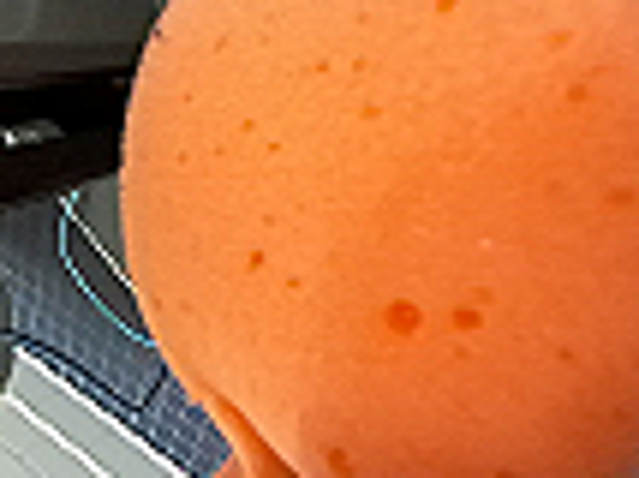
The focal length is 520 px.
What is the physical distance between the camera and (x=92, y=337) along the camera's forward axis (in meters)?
1.079

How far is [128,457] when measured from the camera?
1.110 metres

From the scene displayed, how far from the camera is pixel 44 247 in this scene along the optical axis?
1.042 m

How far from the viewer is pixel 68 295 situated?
1.068m

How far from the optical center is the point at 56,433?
3.612 feet

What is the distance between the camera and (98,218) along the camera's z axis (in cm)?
50.5

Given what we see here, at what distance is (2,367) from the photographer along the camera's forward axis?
0.605 meters

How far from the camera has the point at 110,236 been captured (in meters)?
0.508
